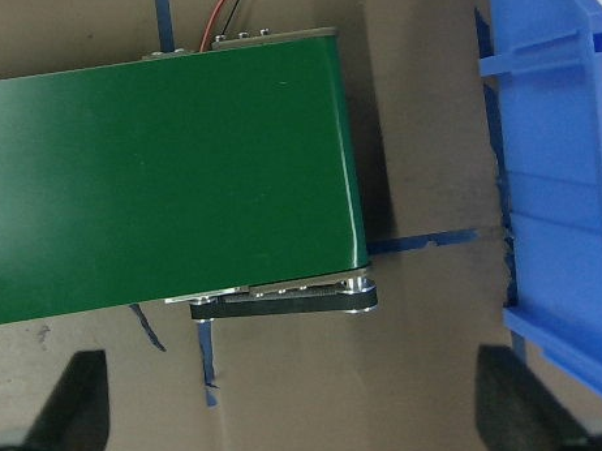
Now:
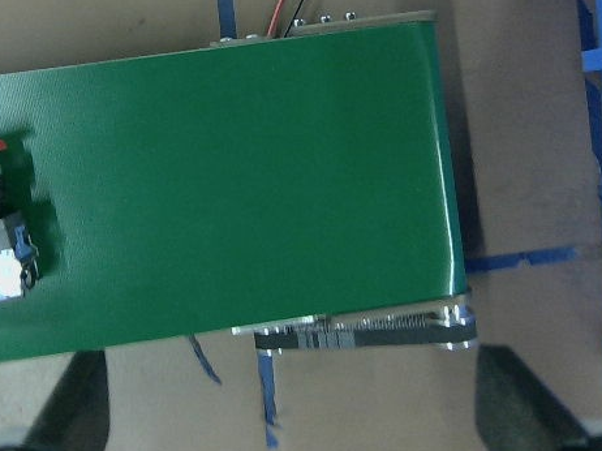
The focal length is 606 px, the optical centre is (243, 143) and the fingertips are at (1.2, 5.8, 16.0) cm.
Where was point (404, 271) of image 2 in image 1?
[312, 248]
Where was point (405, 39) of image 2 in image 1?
[312, 52]
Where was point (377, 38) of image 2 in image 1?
[286, 51]
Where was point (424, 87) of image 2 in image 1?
[328, 94]
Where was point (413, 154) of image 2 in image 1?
[319, 150]
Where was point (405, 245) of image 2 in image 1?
[314, 227]
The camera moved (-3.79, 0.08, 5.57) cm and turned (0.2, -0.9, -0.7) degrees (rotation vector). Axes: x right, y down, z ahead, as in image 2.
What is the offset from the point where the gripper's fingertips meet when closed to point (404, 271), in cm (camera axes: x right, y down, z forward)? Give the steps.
Same point in image 1: (312, 248)
Lens distortion: small
Corrected for the turn = (312, 248) rotated by (-0.2, 0.9, 0.7) degrees = (320, 251)
Disparity in x = 320 − 404 = -84 px
Pixels from centre = 320 − 243 = 77 px
Depth = (focal length × move right − pixels from centre × move ahead) ÷ disparity = (606 × (-3.79) − 77 × 5.57) ÷ (-84) = (-2296.74 − 428.89) ÷ (-84) = -2725.63 ÷ (-84) = 32.4 cm
Right of the camera = (x − centre x) × depth ÷ focal length = (404 − 243) × 32.4 ÷ 606 = 8.6 cm
Down from the camera = (y − centre y) × depth ÷ focal length = (271 − 143) × 32.4 ÷ 606 = 6.8 cm
From the fingertips = (right, down, depth) − fingertips = (8.6, 6.8, 32.4) − (1.2, 5.8, 16.0) = (7.4, 1.0, 16.4) cm
Is that point where the fingertips would close? no
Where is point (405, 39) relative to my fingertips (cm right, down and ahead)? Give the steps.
Same point in image 1: (312, 52)
Lens distortion: small
Corrected for the turn = (312, 52) rotated by (-0.2, 0.9, 0.7) degrees = (323, 55)
Disparity in x = 323 − 405 = -82 px
Pixels from centre = 323 − 243 = 80 px
Depth = (focal length × move right − pixels from centre × move ahead) ÷ disparity = (606 × (-3.79) − 80 × 5.57) ÷ (-82) = (-2296.74 − 445.6) ÷ (-82) = -2742.34 ÷ (-82) = 33.4 cm
Right of the camera = (x − centre x) × depth ÷ focal length = (405 − 243) × 33.4 ÷ 606 = 8.9 cm
Down from the camera = (y − centre y) × depth ÷ focal length = (39 − 143) × 33.4 ÷ 606 = -5.7 cm
From the fingertips = (right, down, depth) − fingertips = (8.9, -5.7, 33.4) − (1.2, 5.8, 16.0) = (7.7, -11.5, 17.4) cm
Is that point where the fingertips would close? no
